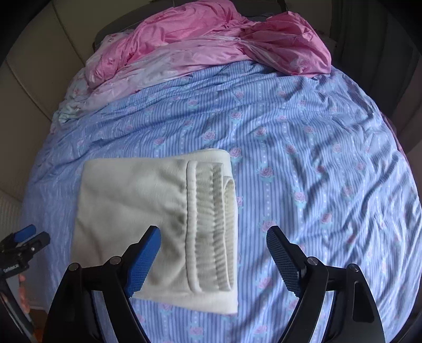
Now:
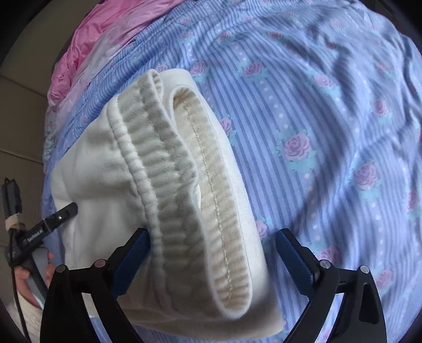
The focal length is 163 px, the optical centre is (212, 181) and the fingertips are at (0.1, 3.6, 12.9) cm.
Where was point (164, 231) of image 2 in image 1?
[198, 246]
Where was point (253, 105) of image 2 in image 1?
[256, 196]
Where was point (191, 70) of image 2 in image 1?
[231, 151]
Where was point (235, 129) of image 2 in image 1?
[243, 206]
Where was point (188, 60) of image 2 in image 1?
[230, 139]
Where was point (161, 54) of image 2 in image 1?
[213, 118]
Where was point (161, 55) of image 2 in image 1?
[213, 120]
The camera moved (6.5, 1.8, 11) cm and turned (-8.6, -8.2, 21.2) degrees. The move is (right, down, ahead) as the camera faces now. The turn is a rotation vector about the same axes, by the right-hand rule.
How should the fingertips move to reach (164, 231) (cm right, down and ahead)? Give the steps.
Match in image 1: (198, 246)
Lens distortion: small
With the camera's turn undone = (198, 246) rotated by (8.6, 8.2, -21.2) degrees = (240, 216)
Parallax in x = 240 - 164 = 76 px
Pixels from centre = 240 - 212 = 28 px
Depth = (focal length * move right - pixels from centre * move ahead) / parallax = (163 * 6.5 - 28 * 11) / 76 = (1059.5 - 308) / 76 = 751.5 / 76 = 9.9 cm
Right of the camera ≈ -3.2 cm
Down from the camera ≈ 3.2 cm
Offset = (right, down, depth) - fingertips = (-3.2, 3.2, 9.9) - (0.1, 3.6, 12.9) = (-3.3, -0.4, -3.0) cm
If I closed now, would that point be between the fingertips? maybe
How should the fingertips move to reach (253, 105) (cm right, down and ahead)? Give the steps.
Match in image 1: (256, 196)
Lens distortion: too large to triangulate
Depth ≈ 12.0 cm
Right of the camera ≈ 3.3 cm
Down from the camera ≈ -6.2 cm
Offset = (right, down, depth) - fingertips = (3.3, -6.2, 12.0) - (0.1, 3.6, 12.9) = (3.2, -9.8, -0.9) cm
If I closed now, would that point be between the fingertips? no
